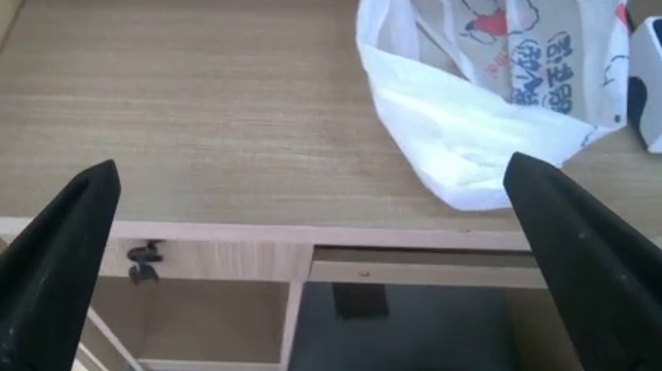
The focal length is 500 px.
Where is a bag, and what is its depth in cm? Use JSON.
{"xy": [491, 50], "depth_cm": 50.6}
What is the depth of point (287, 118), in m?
0.454
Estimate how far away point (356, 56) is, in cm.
50.1
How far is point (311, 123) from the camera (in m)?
0.452
